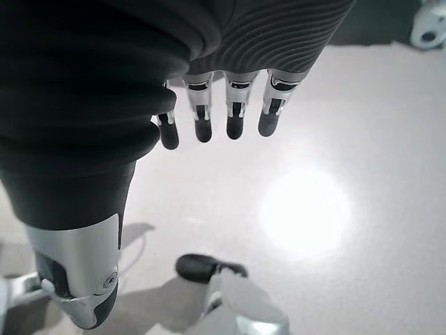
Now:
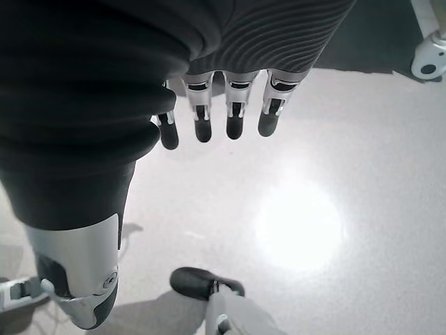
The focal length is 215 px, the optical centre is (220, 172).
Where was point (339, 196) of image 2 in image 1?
[339, 176]
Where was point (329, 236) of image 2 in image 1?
[329, 216]
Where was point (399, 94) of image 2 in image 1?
[398, 67]
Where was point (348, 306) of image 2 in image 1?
[350, 283]
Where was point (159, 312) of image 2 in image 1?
[166, 298]
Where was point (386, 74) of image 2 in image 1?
[385, 45]
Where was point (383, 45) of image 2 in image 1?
[380, 16]
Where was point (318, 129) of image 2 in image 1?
[315, 109]
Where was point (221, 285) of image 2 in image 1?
[224, 269]
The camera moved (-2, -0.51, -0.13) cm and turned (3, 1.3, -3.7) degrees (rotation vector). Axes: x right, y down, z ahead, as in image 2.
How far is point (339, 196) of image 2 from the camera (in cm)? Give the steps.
Match in image 1: (339, 176)
Lens distortion: small
With the camera's turn undone = (339, 176) rotated by (-3, -1.3, 3.7) degrees = (332, 195)
Disparity in x = 332 − 339 = -7 px, too small to triangulate
Estimated depth ≈ 60.4 cm
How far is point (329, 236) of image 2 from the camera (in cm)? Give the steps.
Match in image 1: (329, 216)
Lens distortion: small
With the camera's turn undone = (329, 216) rotated by (-3, -1.3, 3.7) degrees = (321, 234)
Disparity in x = 321 − 329 = -8 px, too small to triangulate
Estimated depth ≈ 58.2 cm
